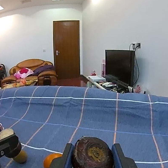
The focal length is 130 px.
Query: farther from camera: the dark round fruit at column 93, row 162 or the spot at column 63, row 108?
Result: Looks like the spot at column 63, row 108.
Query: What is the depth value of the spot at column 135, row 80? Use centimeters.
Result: The camera is 159.9 centimeters from the spot at column 135, row 80.
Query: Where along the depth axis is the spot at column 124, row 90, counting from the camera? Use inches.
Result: 60.3 inches.
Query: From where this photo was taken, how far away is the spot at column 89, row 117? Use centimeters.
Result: About 31.9 centimeters.
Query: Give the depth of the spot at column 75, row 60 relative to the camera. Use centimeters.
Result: Depth: 446.7 centimeters.
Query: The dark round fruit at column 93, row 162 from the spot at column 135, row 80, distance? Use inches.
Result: 65.0 inches
